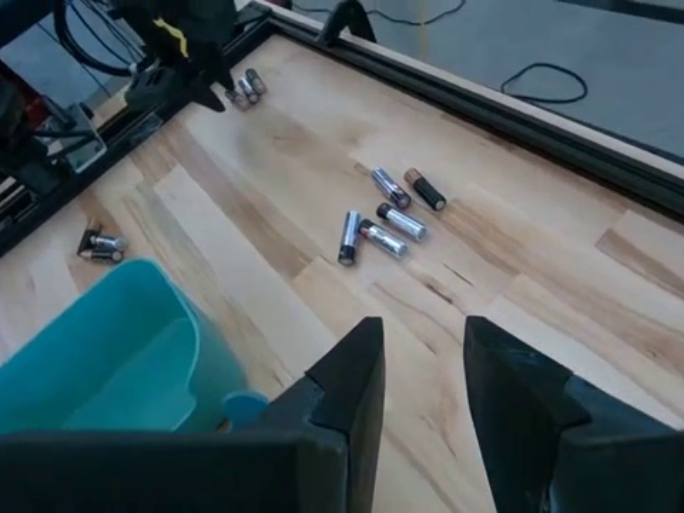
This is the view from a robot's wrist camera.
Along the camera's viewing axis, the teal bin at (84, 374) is 41 centimeters out.
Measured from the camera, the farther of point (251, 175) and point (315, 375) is point (251, 175).
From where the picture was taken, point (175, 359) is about 41 centimeters away.
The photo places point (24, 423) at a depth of 40 centimeters.
